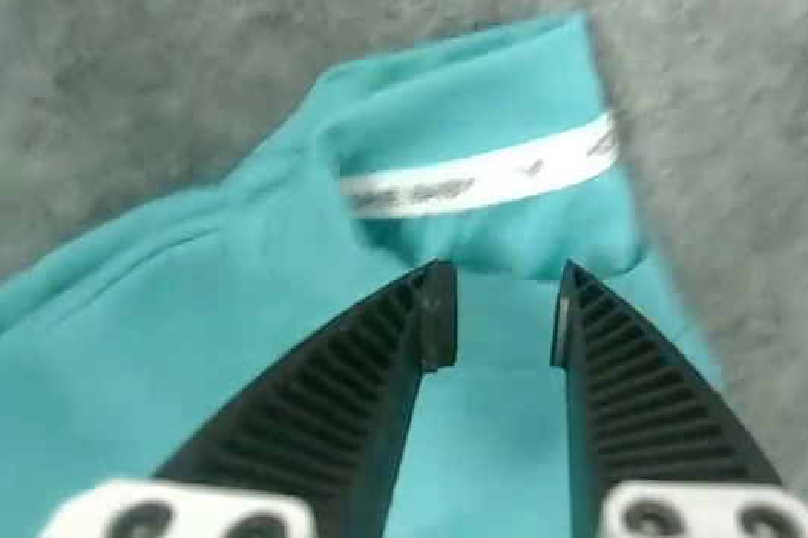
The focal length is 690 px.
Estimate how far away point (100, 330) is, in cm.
13.1
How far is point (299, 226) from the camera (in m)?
0.13
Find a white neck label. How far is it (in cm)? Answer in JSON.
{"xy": [480, 172], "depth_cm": 13.5}
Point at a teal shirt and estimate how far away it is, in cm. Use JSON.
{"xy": [229, 339], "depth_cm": 13.7}
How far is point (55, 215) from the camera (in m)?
0.14
